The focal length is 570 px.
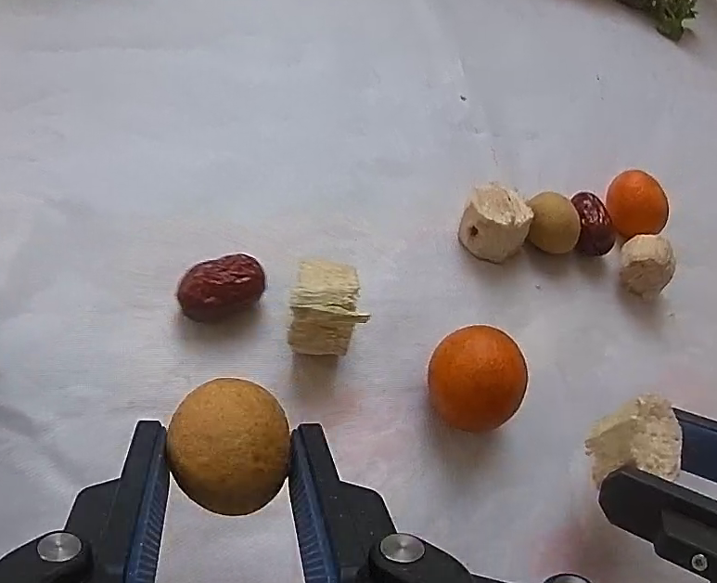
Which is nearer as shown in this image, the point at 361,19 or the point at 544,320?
the point at 544,320

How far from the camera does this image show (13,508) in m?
0.13

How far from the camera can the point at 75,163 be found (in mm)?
195

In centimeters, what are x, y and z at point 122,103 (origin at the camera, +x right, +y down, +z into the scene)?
(-9.5, -8.0, 21.5)

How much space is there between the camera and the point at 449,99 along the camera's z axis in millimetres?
262

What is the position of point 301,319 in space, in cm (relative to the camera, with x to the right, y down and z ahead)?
(-1.6, 0.8, 16.2)

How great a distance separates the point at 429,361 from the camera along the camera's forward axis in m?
0.17

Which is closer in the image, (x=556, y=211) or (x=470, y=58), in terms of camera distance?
(x=556, y=211)

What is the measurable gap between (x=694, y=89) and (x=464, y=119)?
23.6cm

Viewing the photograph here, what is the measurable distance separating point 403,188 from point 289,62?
0.08 m

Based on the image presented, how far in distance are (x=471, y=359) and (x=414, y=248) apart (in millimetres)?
61

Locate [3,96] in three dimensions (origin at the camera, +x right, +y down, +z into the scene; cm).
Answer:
(-15.0, -8.8, 20.4)

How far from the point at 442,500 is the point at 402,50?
0.21 meters

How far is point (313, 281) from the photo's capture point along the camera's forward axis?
16.5cm

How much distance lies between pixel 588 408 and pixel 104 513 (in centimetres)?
17.4

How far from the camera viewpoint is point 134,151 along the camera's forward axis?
0.20 m

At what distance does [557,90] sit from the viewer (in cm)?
29.2

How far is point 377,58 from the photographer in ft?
0.87

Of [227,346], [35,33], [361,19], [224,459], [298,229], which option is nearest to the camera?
[224,459]

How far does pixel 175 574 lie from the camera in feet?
0.46

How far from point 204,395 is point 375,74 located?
197mm

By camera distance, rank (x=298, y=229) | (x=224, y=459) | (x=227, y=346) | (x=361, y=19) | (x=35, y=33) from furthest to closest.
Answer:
(x=361, y=19) > (x=35, y=33) > (x=298, y=229) > (x=227, y=346) > (x=224, y=459)

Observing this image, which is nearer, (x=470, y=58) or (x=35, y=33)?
(x=35, y=33)
